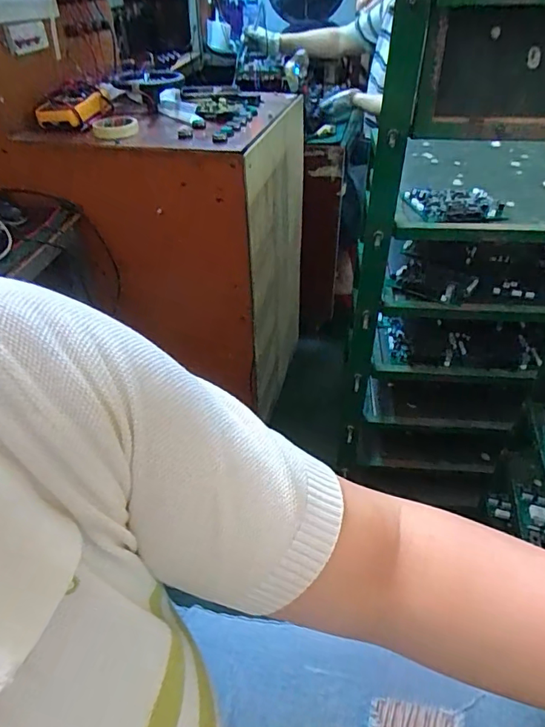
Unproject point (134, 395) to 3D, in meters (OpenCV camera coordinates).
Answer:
(-0.060, 0.014, 0.208)

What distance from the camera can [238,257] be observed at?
3.329ft

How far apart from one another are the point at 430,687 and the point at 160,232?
0.935 m

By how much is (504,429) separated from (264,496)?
83.4 centimetres

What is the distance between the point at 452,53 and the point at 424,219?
0.219m

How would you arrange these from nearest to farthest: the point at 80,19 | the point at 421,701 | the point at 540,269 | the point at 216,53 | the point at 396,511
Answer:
the point at 396,511 → the point at 421,701 → the point at 540,269 → the point at 80,19 → the point at 216,53

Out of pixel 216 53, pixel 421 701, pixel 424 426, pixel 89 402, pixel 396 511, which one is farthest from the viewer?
pixel 216 53

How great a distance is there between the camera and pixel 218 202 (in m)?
0.939

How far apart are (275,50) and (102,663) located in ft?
5.911

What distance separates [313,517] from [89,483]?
0.117 meters

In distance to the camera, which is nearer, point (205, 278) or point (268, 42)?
point (205, 278)

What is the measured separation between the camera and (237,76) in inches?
59.51

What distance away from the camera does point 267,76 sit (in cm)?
148.9

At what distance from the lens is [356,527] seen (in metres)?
0.276

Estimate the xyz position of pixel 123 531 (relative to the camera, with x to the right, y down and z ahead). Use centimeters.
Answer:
(-6.7, 7.5, 21.5)

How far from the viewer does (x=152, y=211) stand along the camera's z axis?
1018mm

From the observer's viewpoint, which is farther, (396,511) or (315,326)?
(315,326)

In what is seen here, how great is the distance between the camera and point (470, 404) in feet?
3.129

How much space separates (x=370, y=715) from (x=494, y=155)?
3.356 feet

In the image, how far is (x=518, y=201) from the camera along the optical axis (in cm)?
79.6

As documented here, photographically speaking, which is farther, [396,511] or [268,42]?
[268,42]

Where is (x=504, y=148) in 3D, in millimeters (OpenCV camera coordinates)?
(484, -449, 1000)

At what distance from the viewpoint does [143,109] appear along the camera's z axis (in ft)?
3.646
